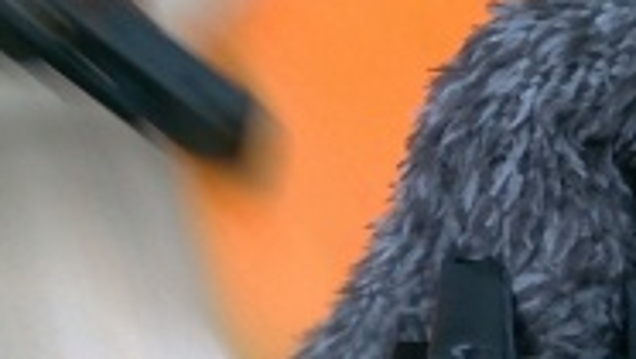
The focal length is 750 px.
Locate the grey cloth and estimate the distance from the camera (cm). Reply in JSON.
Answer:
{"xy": [613, 141], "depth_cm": 8.9}

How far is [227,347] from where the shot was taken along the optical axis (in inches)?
9.00

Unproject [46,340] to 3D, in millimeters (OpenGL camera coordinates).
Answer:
(-83, -51, -252)

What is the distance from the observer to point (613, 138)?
0.09 metres

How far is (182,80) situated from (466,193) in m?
0.07

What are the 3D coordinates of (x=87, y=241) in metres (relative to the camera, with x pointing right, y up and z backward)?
(-0.077, -0.022, -0.277)

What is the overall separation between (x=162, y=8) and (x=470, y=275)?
309 mm

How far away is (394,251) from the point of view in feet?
0.31

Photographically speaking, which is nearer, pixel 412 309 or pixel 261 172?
pixel 412 309

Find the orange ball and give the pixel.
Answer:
[323,59]

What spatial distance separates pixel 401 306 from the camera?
0.297 feet

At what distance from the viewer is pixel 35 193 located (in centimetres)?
30.3

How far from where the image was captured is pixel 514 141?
8.9 centimetres

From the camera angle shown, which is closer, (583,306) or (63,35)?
(583,306)

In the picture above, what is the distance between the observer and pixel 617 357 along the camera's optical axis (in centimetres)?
7.9

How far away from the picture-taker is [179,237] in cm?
26.6

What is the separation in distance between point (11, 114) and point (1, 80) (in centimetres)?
2.9

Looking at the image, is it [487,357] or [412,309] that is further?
[412,309]

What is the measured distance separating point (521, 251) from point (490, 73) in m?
0.02
